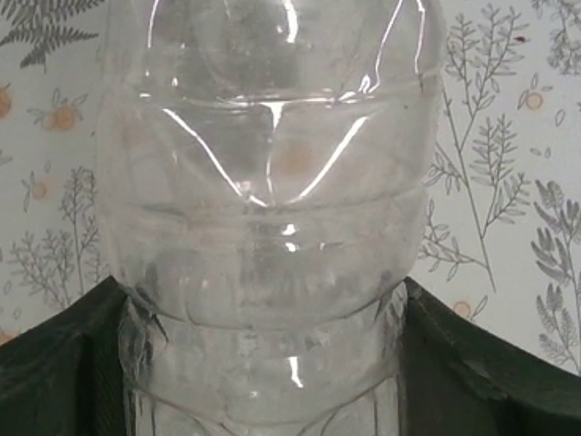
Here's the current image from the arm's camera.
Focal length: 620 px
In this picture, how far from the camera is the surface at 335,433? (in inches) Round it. 4 inches
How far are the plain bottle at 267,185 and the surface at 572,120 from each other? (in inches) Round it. 10 inches
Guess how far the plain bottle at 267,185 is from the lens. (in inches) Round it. 3 inches
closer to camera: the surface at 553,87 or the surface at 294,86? The surface at 294,86
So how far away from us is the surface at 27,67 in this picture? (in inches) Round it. 13 inches
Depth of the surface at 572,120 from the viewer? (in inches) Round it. 12 inches
